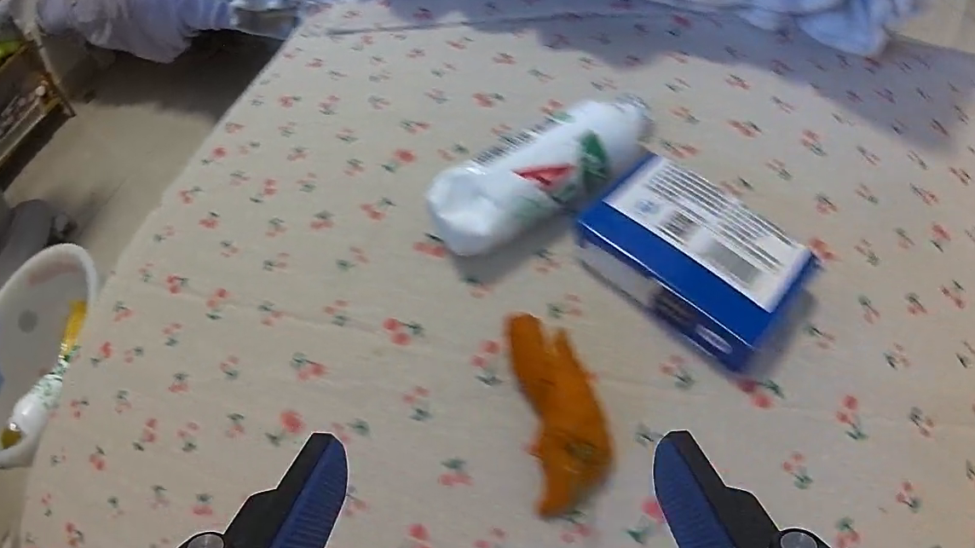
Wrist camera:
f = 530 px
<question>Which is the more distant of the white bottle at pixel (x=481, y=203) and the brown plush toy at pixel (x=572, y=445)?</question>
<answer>the white bottle</answer>
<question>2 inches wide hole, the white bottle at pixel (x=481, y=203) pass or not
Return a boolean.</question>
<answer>true</answer>
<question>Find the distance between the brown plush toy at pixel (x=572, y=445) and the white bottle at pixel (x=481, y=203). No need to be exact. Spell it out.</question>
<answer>four inches</answer>
